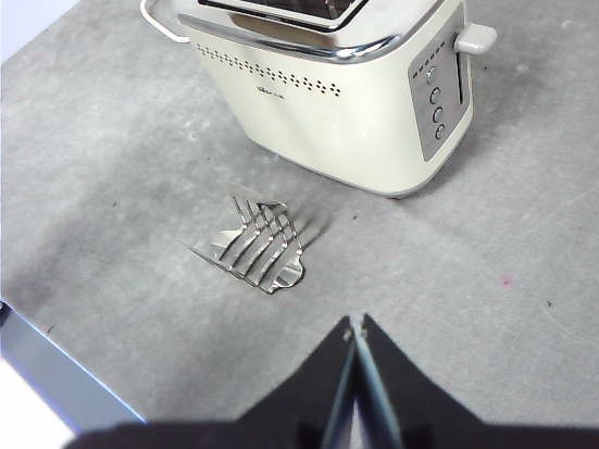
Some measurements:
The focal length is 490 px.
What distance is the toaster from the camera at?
13.9 inches
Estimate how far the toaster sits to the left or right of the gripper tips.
0.5 inches to the left
